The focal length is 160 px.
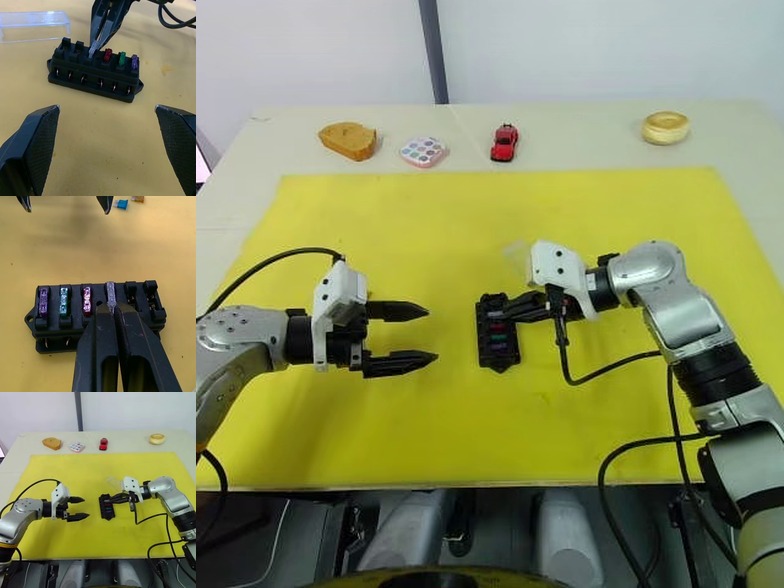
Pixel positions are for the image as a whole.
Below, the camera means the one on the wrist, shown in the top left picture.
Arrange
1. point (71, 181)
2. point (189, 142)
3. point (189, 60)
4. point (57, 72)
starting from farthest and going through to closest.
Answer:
point (189, 60) → point (57, 72) → point (71, 181) → point (189, 142)

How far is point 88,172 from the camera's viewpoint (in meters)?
0.127

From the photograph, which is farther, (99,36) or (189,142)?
(99,36)

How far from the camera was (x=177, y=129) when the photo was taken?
0.080 m

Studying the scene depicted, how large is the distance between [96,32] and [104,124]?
10.0 centimetres

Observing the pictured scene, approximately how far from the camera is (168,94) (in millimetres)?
203

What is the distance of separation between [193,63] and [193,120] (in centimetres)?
22.0

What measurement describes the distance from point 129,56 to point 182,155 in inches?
6.97

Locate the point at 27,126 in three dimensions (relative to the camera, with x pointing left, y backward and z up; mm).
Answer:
(31, -68, -12)

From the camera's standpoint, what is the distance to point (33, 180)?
62 mm

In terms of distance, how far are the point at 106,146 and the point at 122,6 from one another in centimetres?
14.3

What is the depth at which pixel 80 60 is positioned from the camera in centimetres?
16.9

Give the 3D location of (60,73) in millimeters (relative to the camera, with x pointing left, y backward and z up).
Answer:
(42, -175, 27)

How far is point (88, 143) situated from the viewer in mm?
141

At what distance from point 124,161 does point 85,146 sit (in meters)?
0.036

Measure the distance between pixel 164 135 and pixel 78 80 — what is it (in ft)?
0.359

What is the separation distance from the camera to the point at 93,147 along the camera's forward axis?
14.0cm

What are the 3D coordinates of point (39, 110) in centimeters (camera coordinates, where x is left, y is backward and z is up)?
(3.2, -8.6, -0.7)

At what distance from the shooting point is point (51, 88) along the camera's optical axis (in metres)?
0.177

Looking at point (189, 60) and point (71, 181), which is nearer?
point (71, 181)

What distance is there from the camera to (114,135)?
15.2cm

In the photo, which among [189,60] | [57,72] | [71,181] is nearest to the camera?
[71,181]
